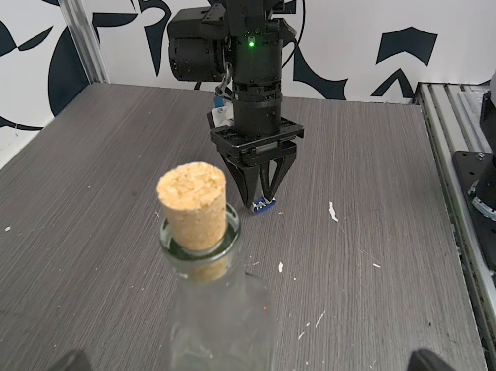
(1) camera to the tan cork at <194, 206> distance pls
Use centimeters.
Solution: 10.2 cm.
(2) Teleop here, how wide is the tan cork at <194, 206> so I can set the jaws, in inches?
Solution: 0.8 in.
